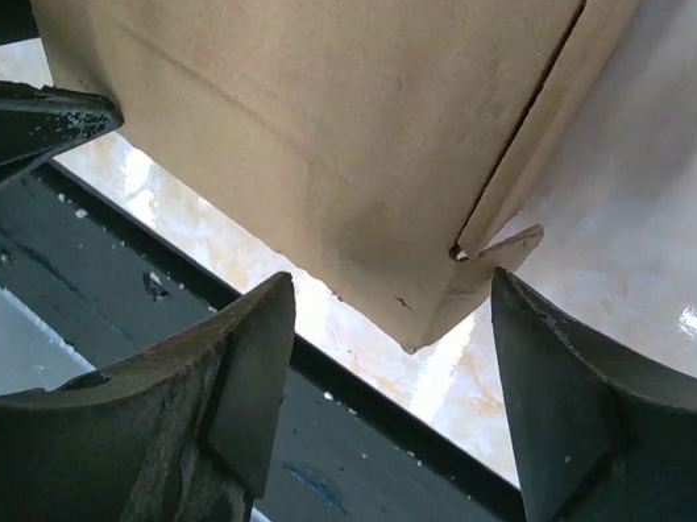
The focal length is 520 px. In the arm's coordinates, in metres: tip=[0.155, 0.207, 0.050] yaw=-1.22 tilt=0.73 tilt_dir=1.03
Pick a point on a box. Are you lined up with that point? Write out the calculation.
Box: pixel (361, 67)
Going straight down, the gripper lands at: (394, 281)
Offset right in the picture ≈ 0.000 m
Offset up in the picture ≈ 0.060 m
Picture right, in the arm's axes = (cos(yaw), sin(yaw)) = (cos(-1.22), sin(-1.22)) = (0.344, -0.939)
Picture up, in the arm's axes = (-sin(yaw), cos(yaw)) = (0.939, 0.344)
Move = offset right × picture right + offset up × picture up = 0.000 × (0.344, -0.939) + 0.060 × (0.939, 0.344) = (0.056, 0.021) m
Goal = tip + move = (0.155, 0.207) + (0.056, 0.021) = (0.211, 0.228) m
Distance to move = √(0.056² + 0.021²) = 0.060 m
Lined up (within 0.02 m)? 0.060 ≥ 0.02, so no
